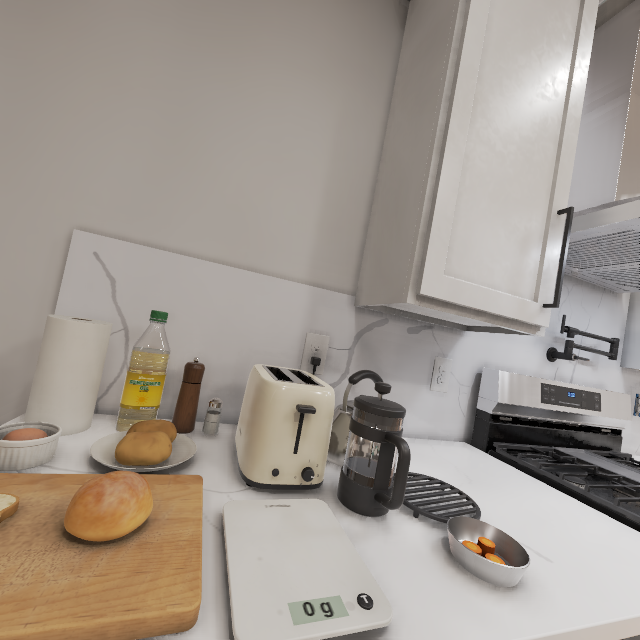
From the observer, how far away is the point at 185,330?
0.81 metres

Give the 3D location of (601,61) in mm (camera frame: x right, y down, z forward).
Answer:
(1095, -1005, 1178)

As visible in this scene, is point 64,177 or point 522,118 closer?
point 64,177

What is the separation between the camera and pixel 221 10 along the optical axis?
33.04 inches

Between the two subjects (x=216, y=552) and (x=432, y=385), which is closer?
(x=216, y=552)

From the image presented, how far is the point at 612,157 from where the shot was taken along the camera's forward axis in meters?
1.08

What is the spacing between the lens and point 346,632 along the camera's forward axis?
293 mm

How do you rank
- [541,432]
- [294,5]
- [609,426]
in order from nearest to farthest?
1. [294,5]
2. [541,432]
3. [609,426]

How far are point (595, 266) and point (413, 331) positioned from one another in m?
0.79

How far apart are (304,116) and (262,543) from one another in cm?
105.0

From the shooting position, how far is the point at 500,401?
103.3 cm

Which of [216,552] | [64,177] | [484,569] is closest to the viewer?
[216,552]

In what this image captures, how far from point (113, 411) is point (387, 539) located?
69.2 centimetres

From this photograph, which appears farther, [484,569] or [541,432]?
[541,432]

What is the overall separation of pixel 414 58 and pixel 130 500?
123.0cm

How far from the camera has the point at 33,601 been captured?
0.857ft

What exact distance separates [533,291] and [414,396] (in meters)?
0.48

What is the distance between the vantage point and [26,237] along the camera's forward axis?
71.0 centimetres

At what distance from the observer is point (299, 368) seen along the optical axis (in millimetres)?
910

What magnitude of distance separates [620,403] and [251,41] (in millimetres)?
1886

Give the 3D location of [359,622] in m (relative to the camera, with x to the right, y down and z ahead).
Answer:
(0.040, 0.303, 0.303)

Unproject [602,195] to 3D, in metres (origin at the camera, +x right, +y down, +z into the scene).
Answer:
(1.010, -0.445, 1.083)

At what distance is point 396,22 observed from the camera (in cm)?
101.7
